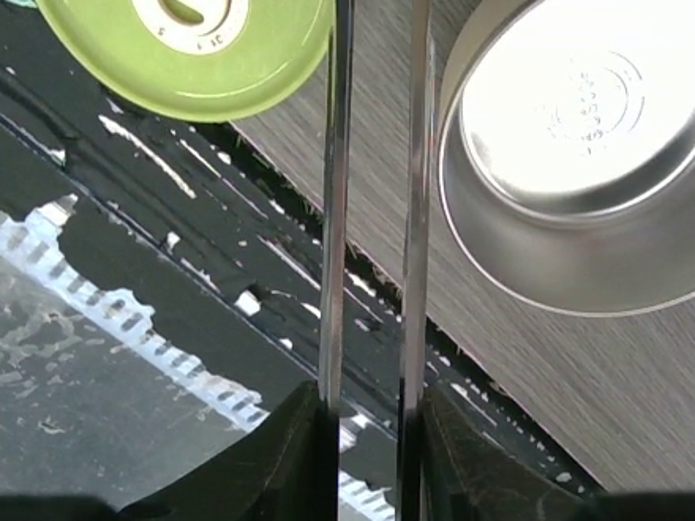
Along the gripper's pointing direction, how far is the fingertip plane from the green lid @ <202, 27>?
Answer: 14.2 cm
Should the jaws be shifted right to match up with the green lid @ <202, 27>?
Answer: No
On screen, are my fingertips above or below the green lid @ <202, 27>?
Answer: Below
